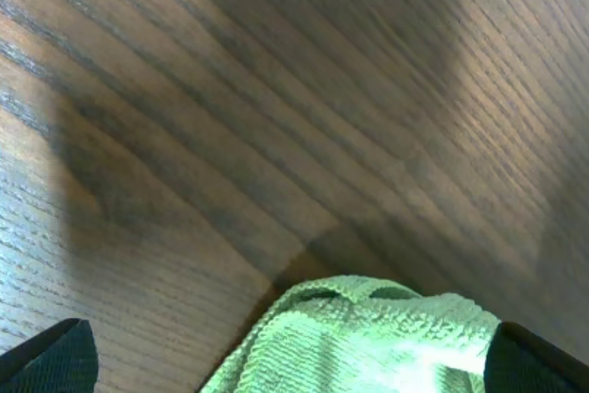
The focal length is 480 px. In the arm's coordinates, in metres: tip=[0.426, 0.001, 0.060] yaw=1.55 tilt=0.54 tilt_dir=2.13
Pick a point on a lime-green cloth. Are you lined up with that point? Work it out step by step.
Lime-green cloth: at (356, 365)
Going straight down, the gripper lands at: (188, 247)
Gap right in the image ≈ 0.058 m
Gap up in the image ≈ -0.051 m
Image right, in the arm's axes = (cos(yaw), sin(yaw)) = (cos(1.55), sin(1.55)) = (0.021, 1.000)
Image up, in the arm's axes = (-sin(yaw), cos(yaw)) = (-1.000, 0.021)
Move = gap right × image right + gap up × image up = 0.058 × (0.021, 1.000) + (-0.051) × (-1.000, 0.021) = (0.052, 0.057) m
Target = tip + move = (0.426, 0.001) + (0.052, 0.057) = (0.478, 0.058) m
Length of the move = √(0.052² + 0.057²) = 0.077 m
Lined up (within 0.02 m)? 0.077 ≥ 0.02, so no
